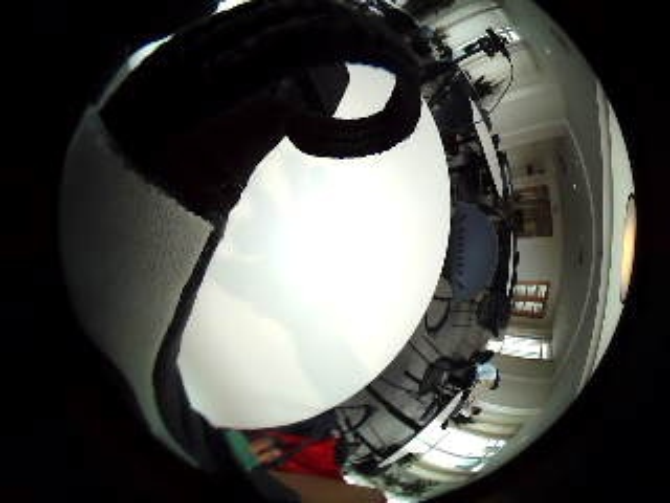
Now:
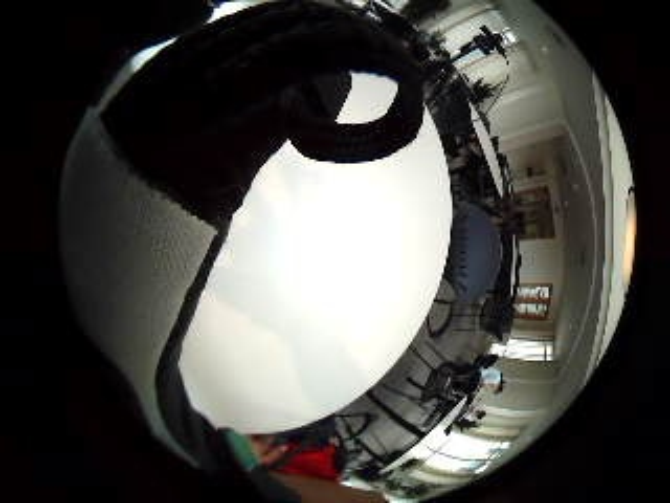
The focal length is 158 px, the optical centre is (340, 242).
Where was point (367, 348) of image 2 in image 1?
[368, 343]
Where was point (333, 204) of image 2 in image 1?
[336, 204]
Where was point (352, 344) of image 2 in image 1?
[354, 339]
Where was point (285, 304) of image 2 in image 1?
[291, 302]
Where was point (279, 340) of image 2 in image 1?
[285, 337]
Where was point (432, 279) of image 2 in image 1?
[431, 278]
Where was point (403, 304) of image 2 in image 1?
[402, 300]
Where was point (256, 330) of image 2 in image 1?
[262, 328]
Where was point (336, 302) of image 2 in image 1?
[338, 299]
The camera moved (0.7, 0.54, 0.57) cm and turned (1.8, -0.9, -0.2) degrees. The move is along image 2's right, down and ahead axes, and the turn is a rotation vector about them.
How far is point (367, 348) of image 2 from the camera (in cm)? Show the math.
Match in image 1: (368, 343)
Lens distortion: too large to triangulate
Estimated depth ≈ 23.0 cm
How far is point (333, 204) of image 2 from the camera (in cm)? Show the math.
Match in image 1: (336, 204)
Lens distortion: small
Without the rotation = (336, 204) rotated by (-1.8, 0.9, 0.2) degrees = (339, 209)
Disparity in x = 339 − 333 = 6 px, too small to triangulate
Estimated depth ≈ 21.3 cm
